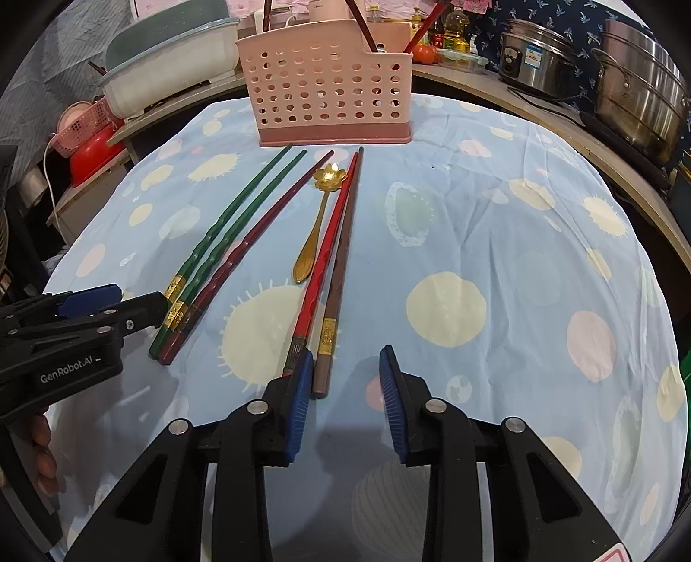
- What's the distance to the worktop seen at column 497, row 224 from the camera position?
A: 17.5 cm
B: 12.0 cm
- A: 17.5 cm
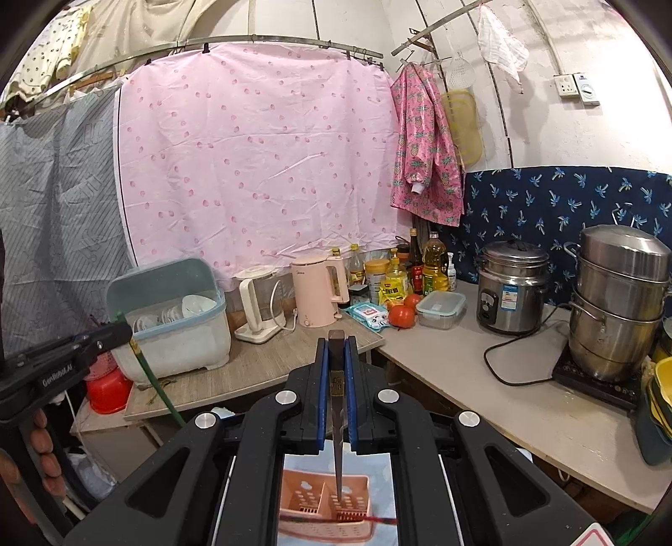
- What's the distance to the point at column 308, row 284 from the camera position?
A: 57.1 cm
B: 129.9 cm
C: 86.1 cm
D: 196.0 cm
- C: 86.1 cm
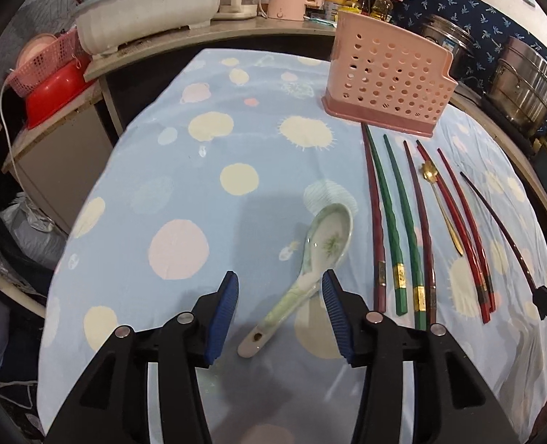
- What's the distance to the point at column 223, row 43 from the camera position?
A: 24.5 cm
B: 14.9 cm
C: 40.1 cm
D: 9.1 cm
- C: 40.1 cm
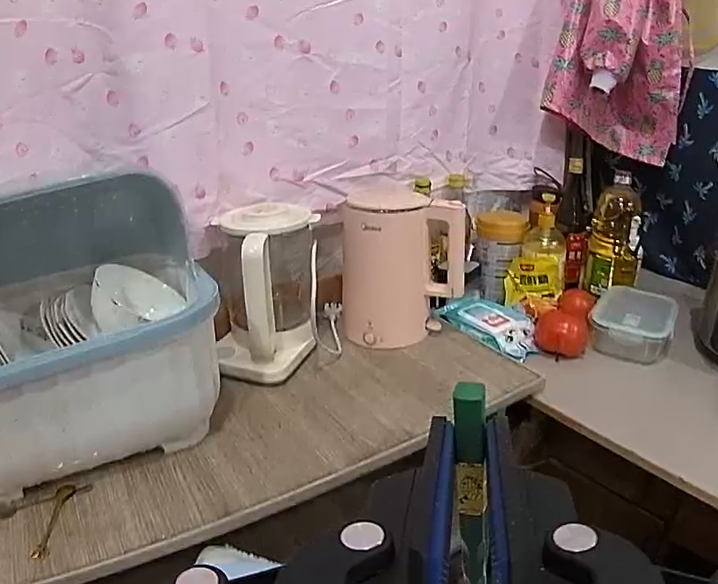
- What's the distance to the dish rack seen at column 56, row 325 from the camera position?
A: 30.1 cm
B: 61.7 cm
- B: 61.7 cm
